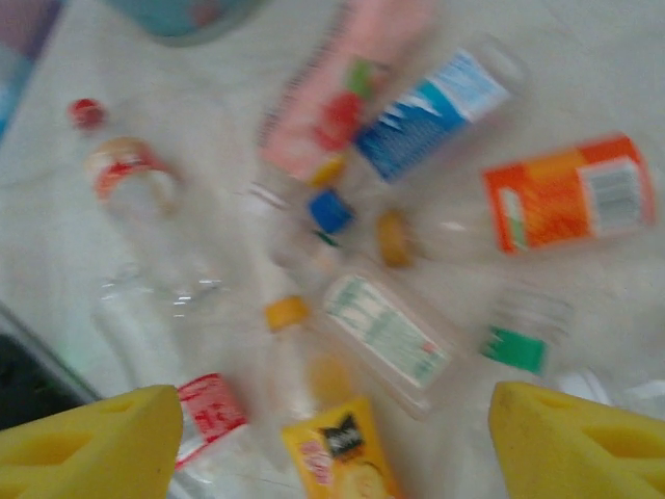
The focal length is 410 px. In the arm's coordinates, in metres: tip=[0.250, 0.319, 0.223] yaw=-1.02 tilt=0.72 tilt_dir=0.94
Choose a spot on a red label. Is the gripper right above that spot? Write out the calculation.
Red label: at (213, 413)
Where the gripper would land: (417, 362)
Gap right in the picture ≈ -0.144 m
Gap up in the picture ≈ -0.038 m
Picture right, in the arm's axes = (cos(yaw), sin(yaw)) = (cos(-1.02), sin(-1.02)) = (0.523, -0.852)
Picture up, in the arm's axes = (-sin(yaw), cos(yaw)) = (0.852, 0.523)
Move = gap right * picture right + gap up * picture up = -0.144 * (0.523, -0.852) + (-0.038) * (0.852, 0.523) = (-0.108, 0.103) m
Goal = tip + move = (0.250, 0.319) + (-0.108, 0.103) = (0.142, 0.422) m
Distance to move = sqrt((-0.108)^2 + 0.103^2) = 0.149 m
Lined up (within 0.02 m)? 0.149 >= 0.02, so no
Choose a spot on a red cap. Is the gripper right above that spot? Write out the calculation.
Red cap: at (86, 113)
Where the gripper would land: (417, 362)
Gap right in the picture ≈ -0.298 m
Gap up in the picture ≈ 0.223 m
Picture right, in the arm's axes = (cos(yaw), sin(yaw)) = (cos(-1.02), sin(-1.02)) = (0.523, -0.852)
Picture up, in the arm's axes = (-sin(yaw), cos(yaw)) = (0.852, 0.523)
Move = gap right * picture right + gap up * picture up = -0.298 * (0.523, -0.852) + 0.223 * (0.852, 0.523) = (0.034, 0.371) m
Goal = tip + move = (0.250, 0.319) + (0.034, 0.371) = (0.284, 0.690) m
Distance to move = sqrt(0.034^2 + 0.371^2) = 0.373 m
Lined up (within 0.02 m)? 0.373 >= 0.02, so no
